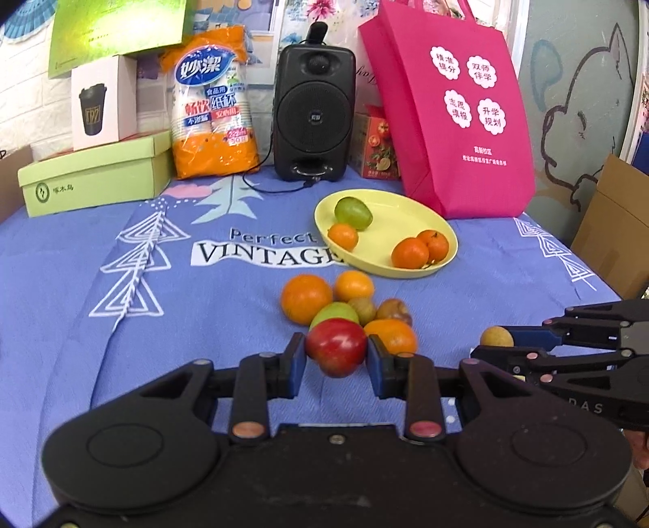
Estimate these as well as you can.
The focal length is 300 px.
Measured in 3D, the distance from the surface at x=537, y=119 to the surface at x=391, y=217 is 26 in.
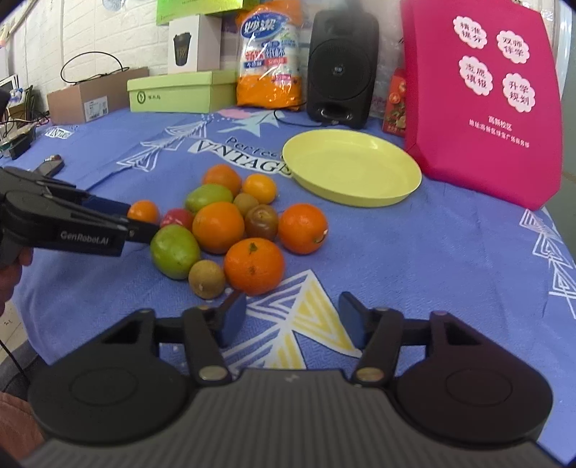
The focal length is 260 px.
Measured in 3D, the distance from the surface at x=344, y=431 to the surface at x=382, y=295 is 6 in.
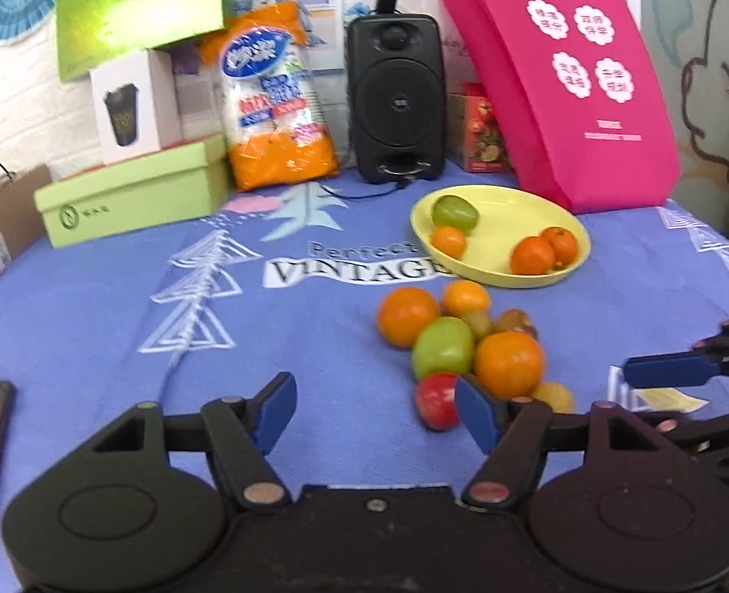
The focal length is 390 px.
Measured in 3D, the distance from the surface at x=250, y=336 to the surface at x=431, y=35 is 17 in.
